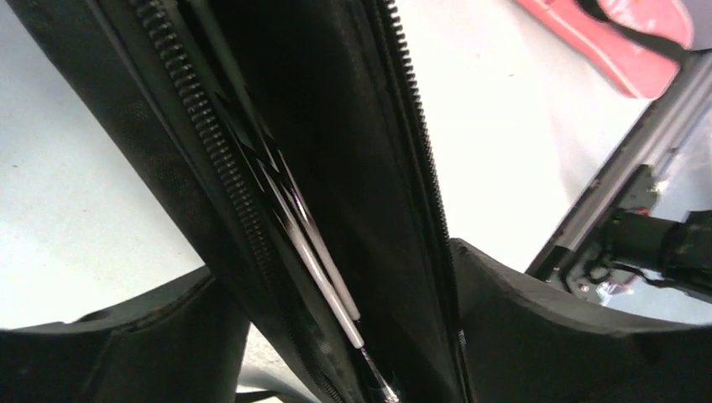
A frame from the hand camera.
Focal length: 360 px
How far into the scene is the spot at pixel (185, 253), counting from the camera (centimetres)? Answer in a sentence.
The distance between the lens and the spot at pixel (185, 253) is 23 cm.
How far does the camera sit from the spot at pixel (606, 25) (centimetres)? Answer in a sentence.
The estimated depth of the spot at pixel (606, 25) from the camera is 34 cm.
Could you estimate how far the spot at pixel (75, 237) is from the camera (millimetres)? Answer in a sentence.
From where the picture was taken, the spot at pixel (75, 237) is about 202 mm away.
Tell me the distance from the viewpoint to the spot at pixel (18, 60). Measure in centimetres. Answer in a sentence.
The spot at pixel (18, 60) sits 18 cm from the camera.
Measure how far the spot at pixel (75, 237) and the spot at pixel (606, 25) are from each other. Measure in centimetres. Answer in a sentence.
The estimated distance from the spot at pixel (606, 25) to the spot at pixel (75, 237) is 46 cm.
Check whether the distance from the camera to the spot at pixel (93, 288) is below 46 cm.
yep
